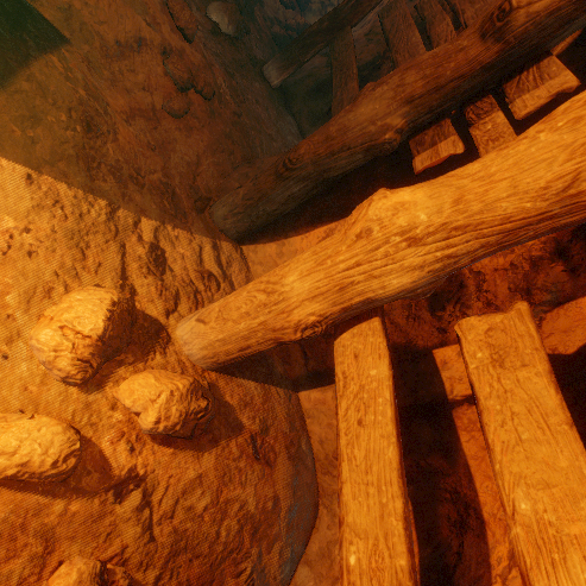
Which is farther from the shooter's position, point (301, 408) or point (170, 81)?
point (170, 81)

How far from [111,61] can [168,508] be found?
2.62 meters

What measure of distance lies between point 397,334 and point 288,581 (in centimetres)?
148

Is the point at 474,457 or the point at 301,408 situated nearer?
the point at 474,457

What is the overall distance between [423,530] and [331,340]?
1160 mm

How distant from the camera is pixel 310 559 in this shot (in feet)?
6.59

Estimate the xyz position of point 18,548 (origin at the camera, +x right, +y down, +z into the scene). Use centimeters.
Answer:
(-91, 85, 122)

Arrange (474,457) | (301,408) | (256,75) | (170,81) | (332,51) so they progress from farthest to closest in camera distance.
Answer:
(256,75), (332,51), (170,81), (301,408), (474,457)

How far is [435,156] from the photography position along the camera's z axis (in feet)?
6.60

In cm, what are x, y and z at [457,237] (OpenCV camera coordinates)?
(57, -19, 133)

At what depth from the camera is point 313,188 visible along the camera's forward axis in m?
2.54

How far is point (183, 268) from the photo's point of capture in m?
2.36

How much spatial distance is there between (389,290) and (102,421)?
1.28m

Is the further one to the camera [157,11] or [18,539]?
[157,11]

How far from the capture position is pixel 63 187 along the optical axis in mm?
1854

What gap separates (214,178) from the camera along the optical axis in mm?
2987

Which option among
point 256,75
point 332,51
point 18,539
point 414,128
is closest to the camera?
point 18,539

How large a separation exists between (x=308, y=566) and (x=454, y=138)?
240cm

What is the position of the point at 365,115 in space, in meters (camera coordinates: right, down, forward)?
(0.41, -0.97, 2.18)

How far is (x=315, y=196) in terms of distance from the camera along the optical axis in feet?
9.08

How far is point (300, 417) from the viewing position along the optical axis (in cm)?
233

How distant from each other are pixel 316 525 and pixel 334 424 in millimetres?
597

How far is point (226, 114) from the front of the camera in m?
3.41
